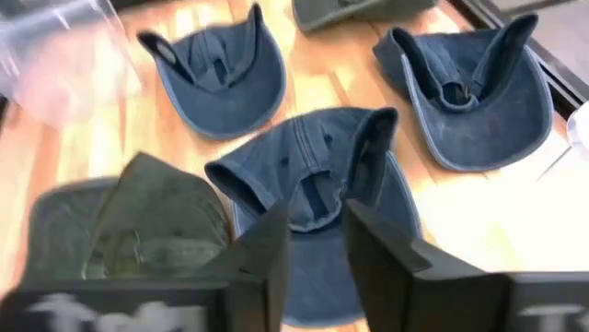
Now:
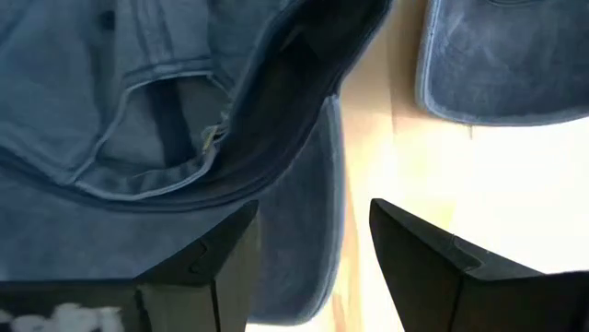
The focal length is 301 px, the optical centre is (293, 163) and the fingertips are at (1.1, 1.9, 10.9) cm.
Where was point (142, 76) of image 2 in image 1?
[305, 172]
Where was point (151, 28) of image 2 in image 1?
[306, 152]
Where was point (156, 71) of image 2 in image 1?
[310, 169]
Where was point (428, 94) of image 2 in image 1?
[444, 158]
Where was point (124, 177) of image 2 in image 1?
[297, 222]
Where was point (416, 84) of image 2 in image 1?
[436, 158]
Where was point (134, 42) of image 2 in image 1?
[301, 158]
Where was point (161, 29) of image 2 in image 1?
[310, 152]
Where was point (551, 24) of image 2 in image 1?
[494, 116]
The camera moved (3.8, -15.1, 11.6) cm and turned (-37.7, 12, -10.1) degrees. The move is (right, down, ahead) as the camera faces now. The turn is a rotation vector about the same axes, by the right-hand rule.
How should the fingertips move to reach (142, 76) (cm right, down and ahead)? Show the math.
In image 1: (305, 172)
Lens distortion: small
With the camera's turn undone = (305, 172) rotated by (37.7, -12, 10.1) degrees = (253, -61)
Shift in y = -61 − 76 = -137 px
Pixels from centre = -61 − 163 = -224 px
Depth = (focal length × move down − pixels from centre × move ahead) / shift = (301 × (-15.1) − (-224) × 11.6) / (-137) = (-4545.1 − (-2598.4)) / (-137) = -1946.7 / (-137) = 14.2 cm
Right of the camera = (x − centre x) × depth / focal length = (142 − 293) × 14.2 / 301 = -7.1 cm
Down from the camera = (y − centre y) × depth / focal length = (76 − 163) × 14.2 / 301 = -4.1 cm
From the fingertips = (right, down, depth) − fingertips = (-7.1, -4.1, 14.2) − (1.1, 1.9, 10.9) = (-8.2, -6.0, 3.3) cm
If I closed now, would that point be between the fingertips? no
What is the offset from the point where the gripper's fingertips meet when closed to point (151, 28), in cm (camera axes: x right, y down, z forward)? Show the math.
In image 1: (306, 152)
Lens distortion: small
With the camera's turn undone = (306, 152) rotated by (37.7, -12, 10.1) degrees = (259, -92)
Shift in y = -92 − 28 = -120 px
Pixels from centre = -92 − 163 = -255 px
Depth = (focal length × move down − pixels from centre × move ahead) / shift = (301 × (-15.1) − (-255) × 11.6) / (-120) = (-4545.1 − (-2958)) / (-120) = -1587.1 / (-120) = 13.2 cm
Right of the camera = (x − centre x) × depth / focal length = (151 − 293) × 13.2 / 301 = -6.2 cm
Down from the camera = (y − centre y) × depth / focal length = (28 − 163) × 13.2 / 301 = -5.9 cm
From the fingertips = (right, down, depth) − fingertips = (-6.2, -5.9, 13.2) − (1.1, 1.9, 10.9) = (-7.3, -7.8, 2.3) cm
If I closed now, would that point be between the fingertips? no
